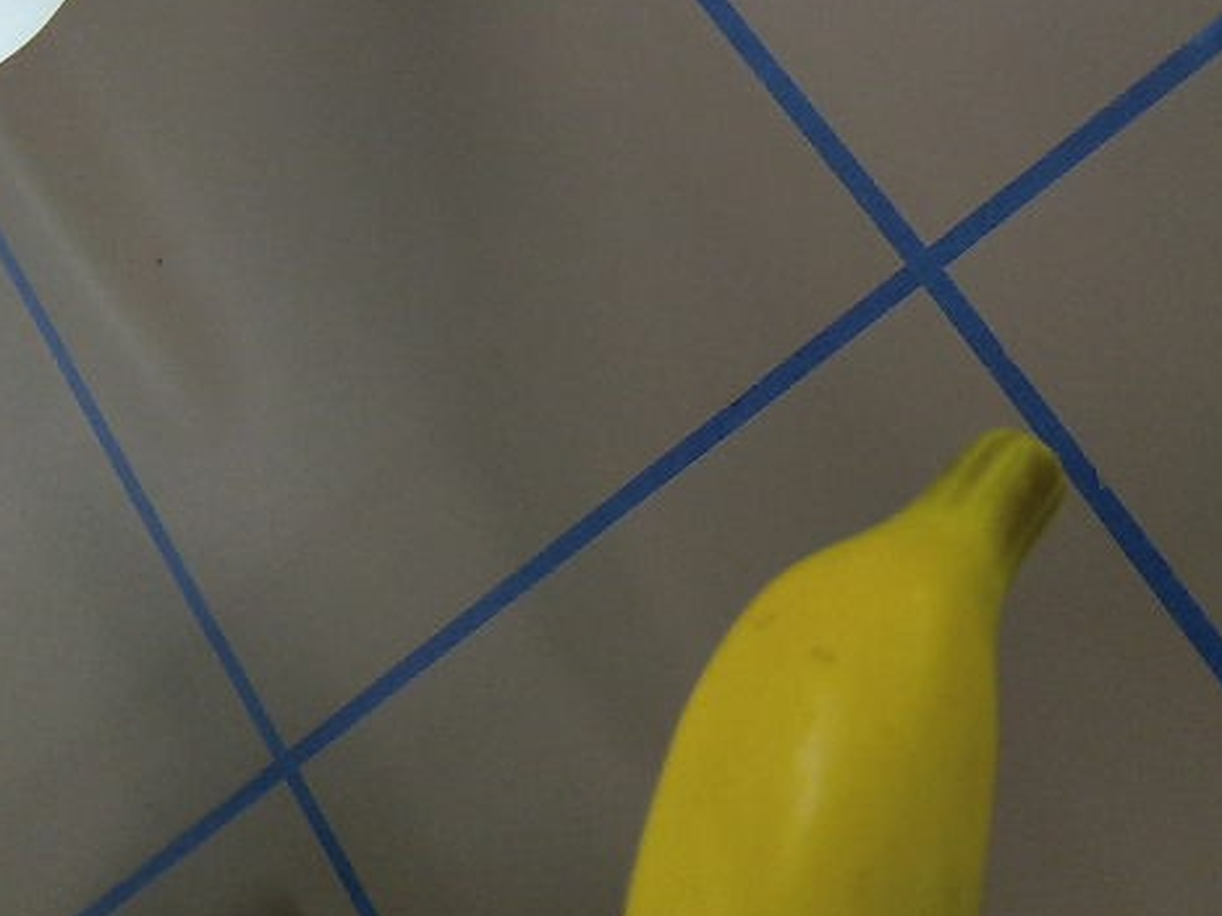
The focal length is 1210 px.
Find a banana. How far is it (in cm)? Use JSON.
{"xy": [817, 828], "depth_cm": 13.1}
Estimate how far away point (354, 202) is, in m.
0.575
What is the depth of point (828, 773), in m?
0.134
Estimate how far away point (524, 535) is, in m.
0.543
